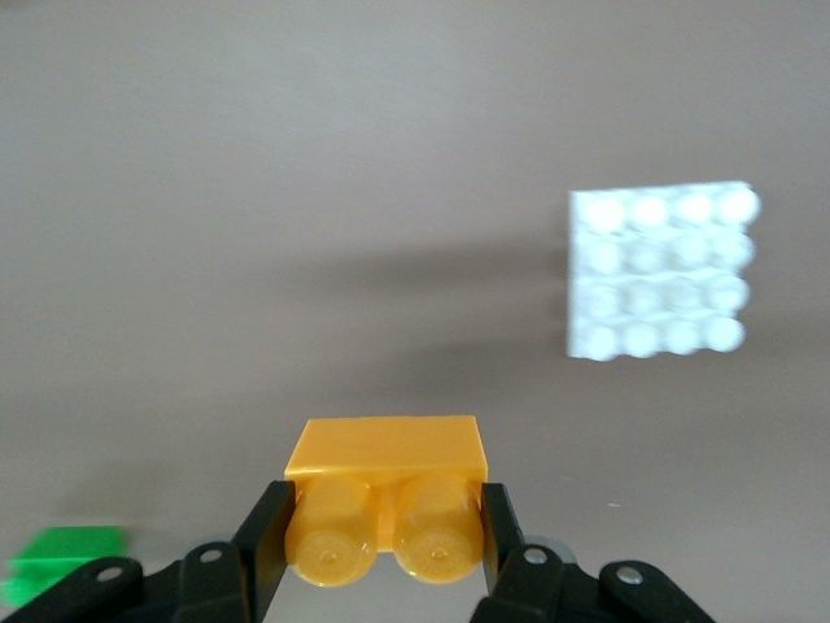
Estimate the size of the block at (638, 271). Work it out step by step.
Real size: about 12.8 cm
Endpoints: (569, 271), (741, 271)
Size in the image = 741 - 569 = 172 px
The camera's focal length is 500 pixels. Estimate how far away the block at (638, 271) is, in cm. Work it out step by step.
Distance from the camera = focal length * real size / size in the image = 500 * 12.8 / 172 = 37.2 cm
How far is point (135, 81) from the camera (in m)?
0.335
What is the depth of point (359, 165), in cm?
35.6
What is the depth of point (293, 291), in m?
0.380
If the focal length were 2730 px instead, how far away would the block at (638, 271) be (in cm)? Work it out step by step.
Distance from the camera = focal length * real size / size in the image = 2730 * 12.8 / 172 = 203.2 cm
